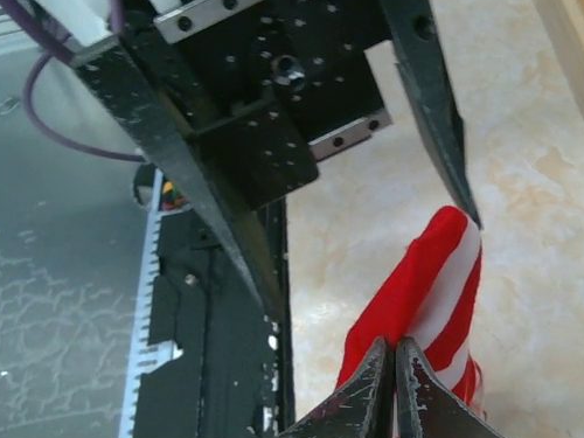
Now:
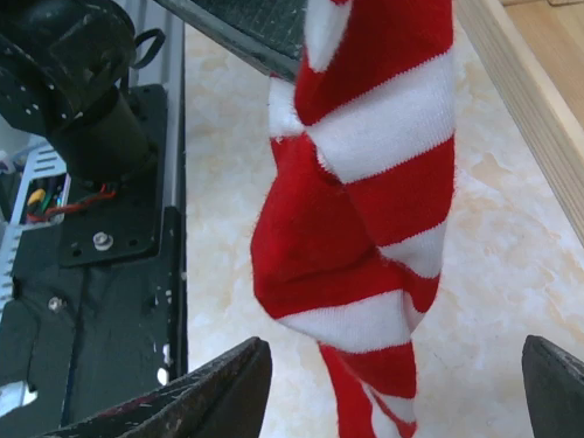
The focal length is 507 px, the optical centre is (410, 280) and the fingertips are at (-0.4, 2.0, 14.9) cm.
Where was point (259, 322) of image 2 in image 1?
[346, 301]
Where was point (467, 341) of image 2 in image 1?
[522, 325]
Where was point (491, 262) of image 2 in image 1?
[548, 253]
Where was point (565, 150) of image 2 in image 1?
out of view
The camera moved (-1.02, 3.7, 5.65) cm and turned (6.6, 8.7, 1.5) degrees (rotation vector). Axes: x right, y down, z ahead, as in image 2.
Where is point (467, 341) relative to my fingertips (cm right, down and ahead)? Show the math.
In image 1: (522, 325)
Lens distortion: small
Corrected for the turn = (522, 325) rotated by (-6.6, -8.7, -1.5) degrees = (446, 381)
Shift in y = 381 - 341 = 40 px
Pixels from centre = 381 - 280 = 101 px
Depth = (focal length · move down - pixels from centre · move ahead) / shift = (507 · 3.7 - 101 · 5.65) / 40 = (1875.9 - 570.65) / 40 = 1305.25 / 40 = 32.6 cm
Right of the camera = (x - centre x) · depth / focal length = (467 - 410) · 32.6 / 507 = 3.7 cm
Down from the camera = (y - centre y) · depth / focal length = (341 - 280) · 32.6 / 507 = 3.9 cm
Offset = (right, down, depth) - fingertips = (3.7, 3.9, 32.6) - (-0.4, 2.0, 14.9) = (4.1, 1.9, 17.7) cm
Would the fingertips close on that exact spot? no
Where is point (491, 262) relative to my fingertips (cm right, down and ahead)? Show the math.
In image 1: (548, 253)
Lens distortion: small
Corrected for the turn = (548, 253) rotated by (-6.6, -8.7, -1.5) degrees = (468, 309)
Shift in y = 309 - 262 = 47 px
Pixels from centre = 309 - 280 = 29 px
Depth = (focal length · move down - pixels from centre · move ahead) / shift = (507 · 3.7 - 29 · 5.65) / 47 = (1875.9 - 163.85) / 47 = 1712.05 / 47 = 36.4 cm
Right of the camera = (x - centre x) · depth / focal length = (491 - 410) · 36.4 / 507 = 5.8 cm
Down from the camera = (y - centre y) · depth / focal length = (262 - 280) · 36.4 / 507 = -1.3 cm
Offset = (right, down, depth) - fingertips = (5.8, -1.3, 36.4) - (-0.4, 2.0, 14.9) = (6.2, -3.3, 21.5) cm
Would the fingertips close on that exact spot? no
